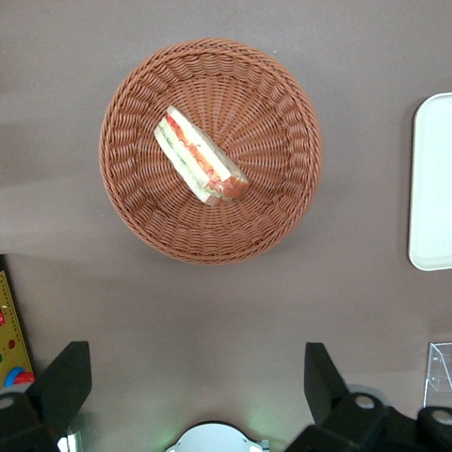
The estimated width of the basket at column 140, row 203 is twenty-nine centimetres.
From where the picture was taken, the basket at column 140, row 203 is about fifty-three centimetres away.
As far as I can tell, the sandwich at column 199, row 159 is forty-three centimetres from the camera.
